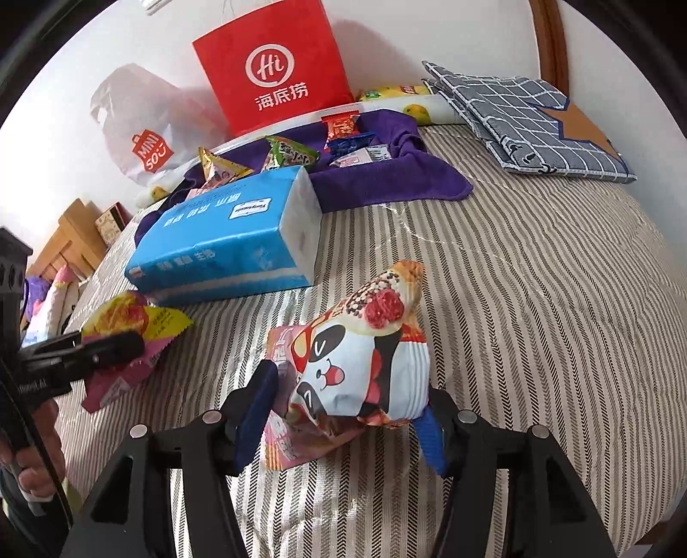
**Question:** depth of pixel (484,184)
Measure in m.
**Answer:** It's roughly 0.209 m from the lens.

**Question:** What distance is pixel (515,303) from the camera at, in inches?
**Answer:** Approximately 5.2 in.

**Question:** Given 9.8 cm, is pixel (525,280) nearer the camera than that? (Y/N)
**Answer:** N

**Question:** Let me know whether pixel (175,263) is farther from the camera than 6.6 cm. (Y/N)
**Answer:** Y

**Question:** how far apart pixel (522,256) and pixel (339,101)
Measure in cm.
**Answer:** ~37.8 cm

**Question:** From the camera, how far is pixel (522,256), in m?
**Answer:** The camera is 0.150 m from pixel (522,256).

